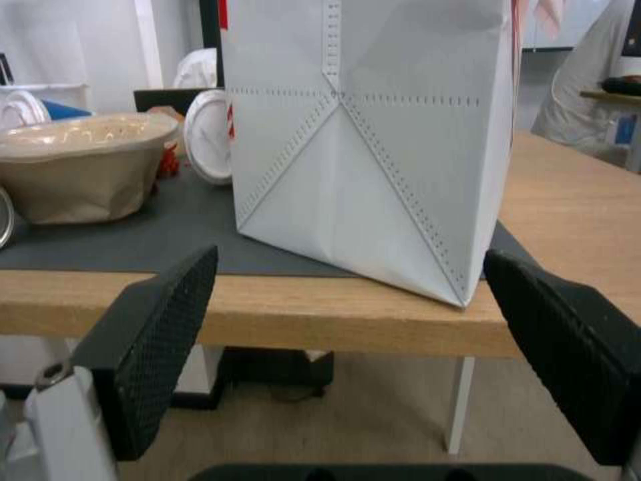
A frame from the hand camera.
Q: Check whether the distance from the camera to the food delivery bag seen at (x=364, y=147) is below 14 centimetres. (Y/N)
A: N
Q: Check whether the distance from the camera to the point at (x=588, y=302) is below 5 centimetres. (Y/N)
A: N
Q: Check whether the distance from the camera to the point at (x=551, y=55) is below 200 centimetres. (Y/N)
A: N
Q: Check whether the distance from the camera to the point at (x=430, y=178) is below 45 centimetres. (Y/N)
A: Y
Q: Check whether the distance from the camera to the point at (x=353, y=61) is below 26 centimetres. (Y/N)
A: Y
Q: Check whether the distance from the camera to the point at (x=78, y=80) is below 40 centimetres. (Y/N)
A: N
